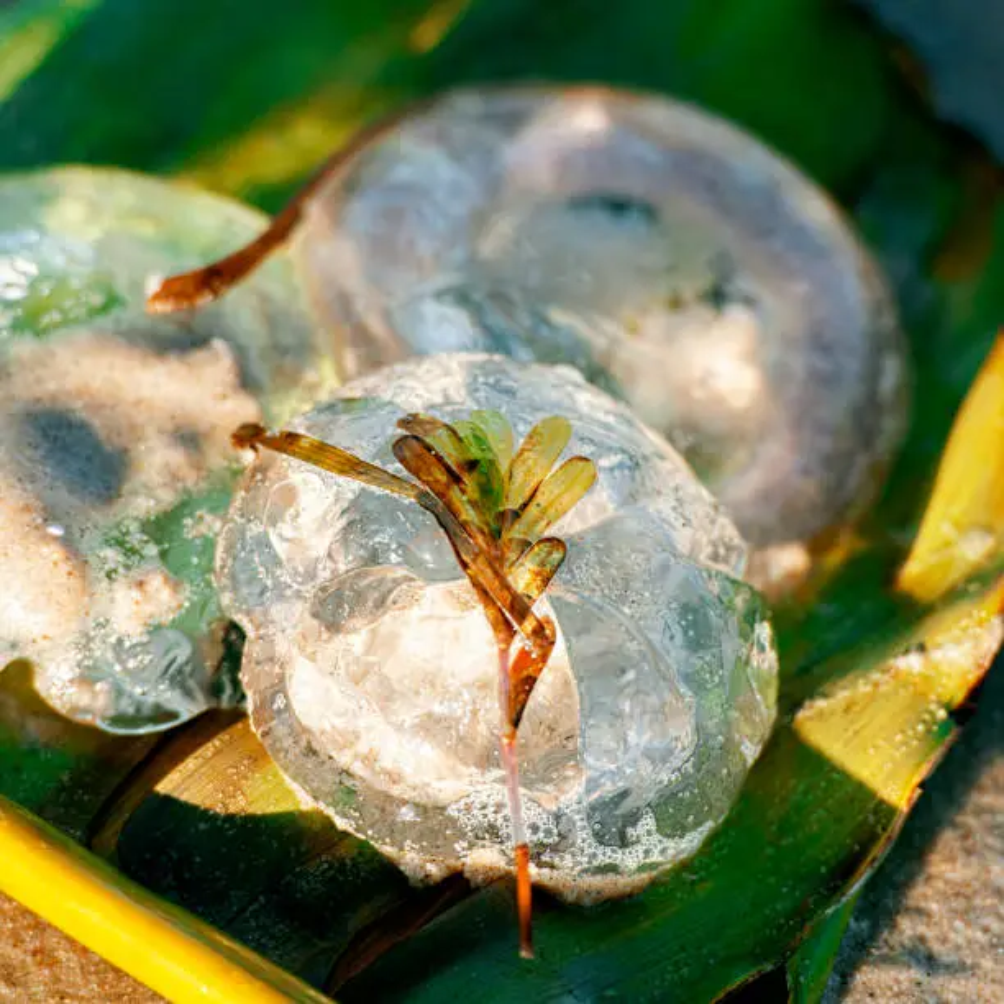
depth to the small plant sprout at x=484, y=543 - 0.222 m
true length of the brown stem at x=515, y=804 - 0.039 m
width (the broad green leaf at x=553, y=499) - 0.005 m
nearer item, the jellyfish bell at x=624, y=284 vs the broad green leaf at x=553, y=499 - The broad green leaf
